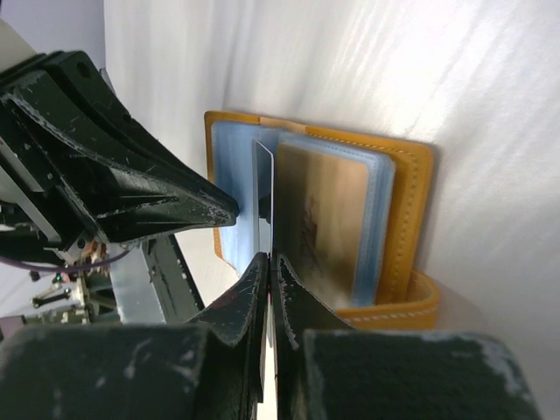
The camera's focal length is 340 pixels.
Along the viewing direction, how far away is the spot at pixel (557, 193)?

0.078 meters

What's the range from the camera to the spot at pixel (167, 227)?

0.208 meters

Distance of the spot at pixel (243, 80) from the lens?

0.194 meters

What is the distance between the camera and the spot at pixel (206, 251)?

0.286 meters

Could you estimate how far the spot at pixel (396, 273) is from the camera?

0.116 meters

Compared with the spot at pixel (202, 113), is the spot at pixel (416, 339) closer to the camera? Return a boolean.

True

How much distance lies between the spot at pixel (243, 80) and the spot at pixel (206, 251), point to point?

0.148 meters

